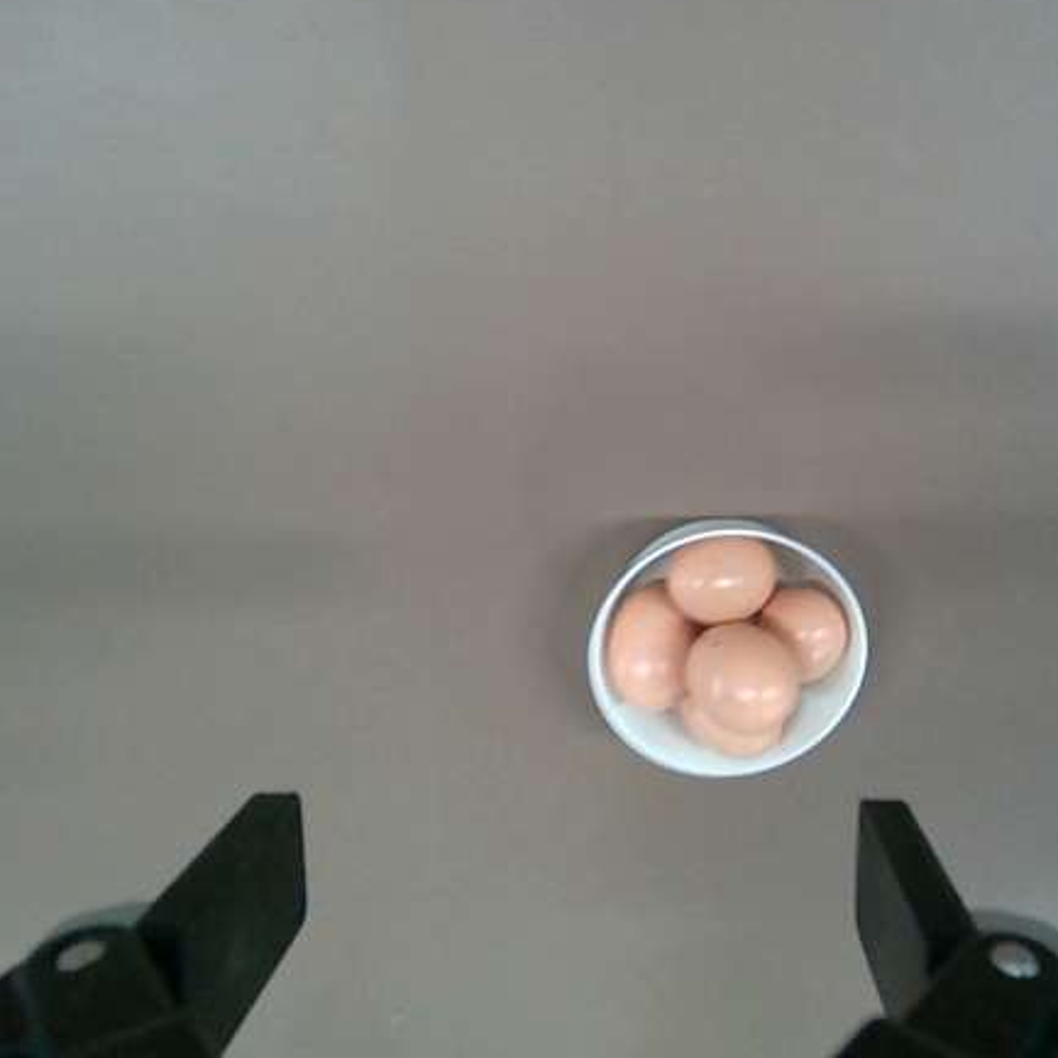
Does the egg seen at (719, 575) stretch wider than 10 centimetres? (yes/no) no
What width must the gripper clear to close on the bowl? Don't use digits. twelve centimetres
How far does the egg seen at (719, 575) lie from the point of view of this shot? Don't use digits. thirty-nine centimetres
